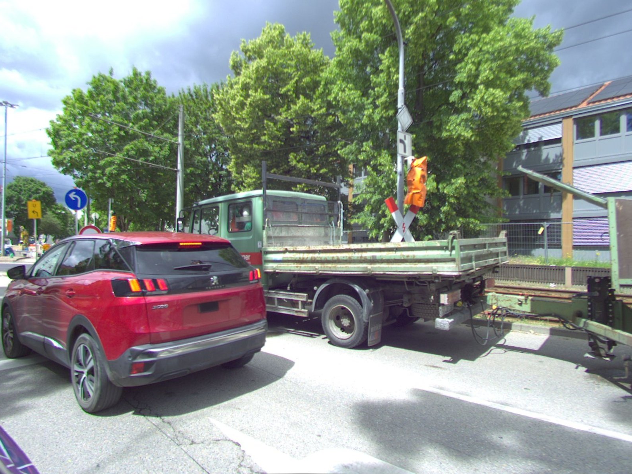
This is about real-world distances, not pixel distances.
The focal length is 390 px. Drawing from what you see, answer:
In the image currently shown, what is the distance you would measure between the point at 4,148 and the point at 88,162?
11014mm

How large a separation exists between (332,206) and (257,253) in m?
4.47

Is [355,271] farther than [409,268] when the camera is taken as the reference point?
Yes

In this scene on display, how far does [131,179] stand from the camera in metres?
27.7

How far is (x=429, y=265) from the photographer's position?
4628 mm

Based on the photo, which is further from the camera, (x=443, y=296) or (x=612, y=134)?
(x=612, y=134)

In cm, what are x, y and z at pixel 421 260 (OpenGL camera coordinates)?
(124, -27, -467)

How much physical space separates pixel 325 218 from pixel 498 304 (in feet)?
11.9

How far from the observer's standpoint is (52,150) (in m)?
29.7

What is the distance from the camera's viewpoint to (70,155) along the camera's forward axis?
26191 mm

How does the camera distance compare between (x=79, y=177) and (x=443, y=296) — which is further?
(x=79, y=177)

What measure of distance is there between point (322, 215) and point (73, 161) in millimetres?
25207

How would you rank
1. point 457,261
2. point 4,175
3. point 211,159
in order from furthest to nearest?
point 211,159
point 4,175
point 457,261

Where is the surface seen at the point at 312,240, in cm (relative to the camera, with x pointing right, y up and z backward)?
(-7, -6, -739)

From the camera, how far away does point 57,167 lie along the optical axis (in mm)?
26329

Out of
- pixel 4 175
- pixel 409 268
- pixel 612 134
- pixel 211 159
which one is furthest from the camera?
pixel 211 159

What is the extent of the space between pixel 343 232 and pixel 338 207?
49 centimetres

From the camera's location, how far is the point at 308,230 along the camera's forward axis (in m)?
7.28

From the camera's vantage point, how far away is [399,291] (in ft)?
18.4

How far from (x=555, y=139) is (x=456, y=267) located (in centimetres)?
2255

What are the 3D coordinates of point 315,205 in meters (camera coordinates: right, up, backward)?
(0.00, 0.58, -7.52)

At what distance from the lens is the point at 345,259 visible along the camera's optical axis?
17.5 feet

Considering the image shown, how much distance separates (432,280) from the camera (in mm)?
5177
